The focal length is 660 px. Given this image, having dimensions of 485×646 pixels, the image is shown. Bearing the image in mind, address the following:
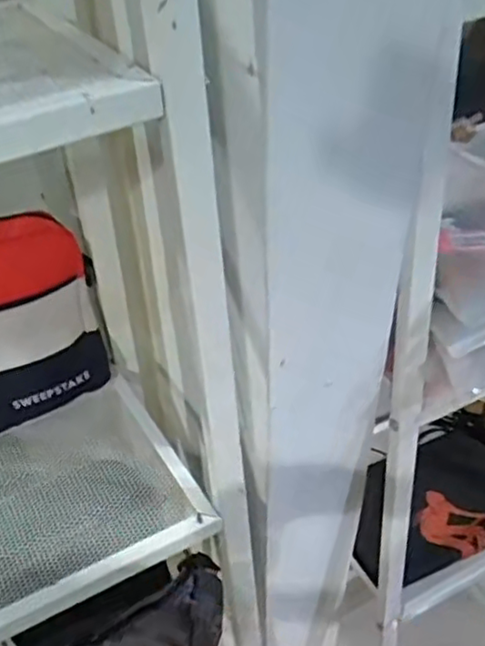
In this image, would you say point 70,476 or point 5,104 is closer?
point 5,104

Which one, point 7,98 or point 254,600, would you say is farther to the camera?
point 254,600

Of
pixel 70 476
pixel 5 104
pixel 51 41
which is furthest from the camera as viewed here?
pixel 70 476

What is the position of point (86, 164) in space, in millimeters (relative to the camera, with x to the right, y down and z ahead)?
(-131, -131, 563)

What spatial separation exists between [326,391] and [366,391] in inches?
2.04

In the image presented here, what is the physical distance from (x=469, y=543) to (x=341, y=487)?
12.15 inches

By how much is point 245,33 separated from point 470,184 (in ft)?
1.076

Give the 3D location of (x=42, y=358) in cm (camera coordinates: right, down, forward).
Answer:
(-18.3, 3.3, 59.2)

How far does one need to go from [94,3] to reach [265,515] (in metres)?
0.465

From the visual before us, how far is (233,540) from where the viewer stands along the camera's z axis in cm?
56.7

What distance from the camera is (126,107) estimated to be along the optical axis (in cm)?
34.4

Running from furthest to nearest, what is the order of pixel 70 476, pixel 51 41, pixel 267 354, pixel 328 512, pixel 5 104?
pixel 328 512, pixel 70 476, pixel 267 354, pixel 51 41, pixel 5 104

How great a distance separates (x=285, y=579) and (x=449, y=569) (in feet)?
0.872

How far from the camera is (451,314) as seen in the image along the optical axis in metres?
0.547

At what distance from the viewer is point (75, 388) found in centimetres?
61.5

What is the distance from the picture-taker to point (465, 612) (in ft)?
4.684

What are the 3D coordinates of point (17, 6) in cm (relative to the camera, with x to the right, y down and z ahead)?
(-15.6, -21.6, 47.3)

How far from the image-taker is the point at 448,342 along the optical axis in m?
0.547

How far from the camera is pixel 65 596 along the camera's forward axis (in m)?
0.497

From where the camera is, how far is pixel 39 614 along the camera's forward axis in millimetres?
486

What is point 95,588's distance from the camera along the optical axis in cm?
50.8

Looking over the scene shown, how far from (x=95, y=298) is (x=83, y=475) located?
0.574 ft

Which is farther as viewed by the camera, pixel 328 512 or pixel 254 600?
pixel 328 512
